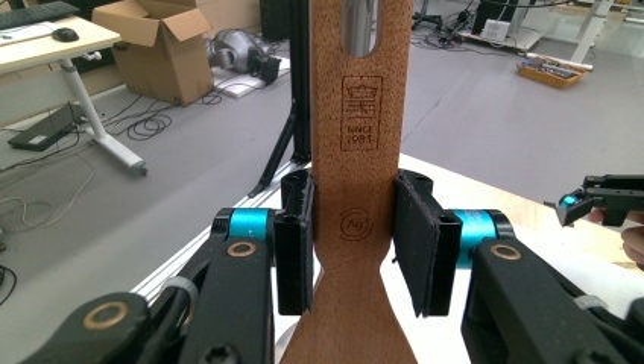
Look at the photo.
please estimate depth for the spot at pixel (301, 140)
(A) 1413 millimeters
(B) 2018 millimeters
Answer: A
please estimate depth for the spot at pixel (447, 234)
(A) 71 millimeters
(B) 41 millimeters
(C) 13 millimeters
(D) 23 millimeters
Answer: A
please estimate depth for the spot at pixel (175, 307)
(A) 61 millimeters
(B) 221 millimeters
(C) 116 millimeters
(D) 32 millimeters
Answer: A
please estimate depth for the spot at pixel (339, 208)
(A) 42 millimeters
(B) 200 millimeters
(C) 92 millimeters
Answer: C
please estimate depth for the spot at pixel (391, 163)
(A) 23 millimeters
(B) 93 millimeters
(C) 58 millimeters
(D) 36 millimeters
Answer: B
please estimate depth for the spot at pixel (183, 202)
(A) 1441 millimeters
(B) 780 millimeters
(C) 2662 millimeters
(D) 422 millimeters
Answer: A
